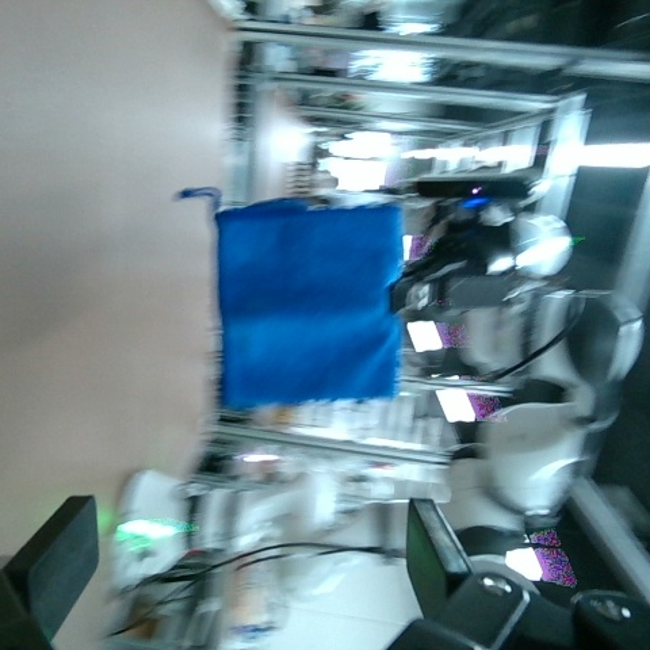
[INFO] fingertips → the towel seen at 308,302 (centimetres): 26.8
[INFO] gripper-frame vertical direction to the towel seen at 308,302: up
